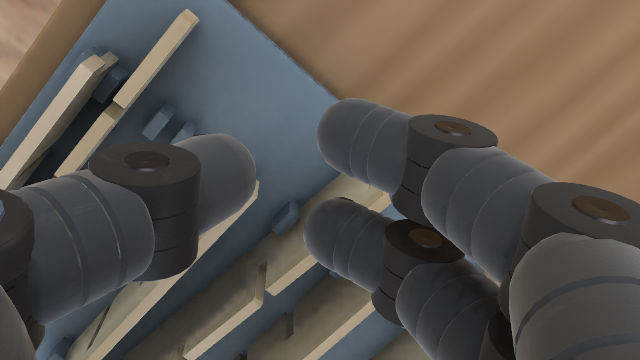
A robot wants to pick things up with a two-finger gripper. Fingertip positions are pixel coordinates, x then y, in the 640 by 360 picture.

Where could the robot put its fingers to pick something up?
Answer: [[139, 26], [192, 69]]

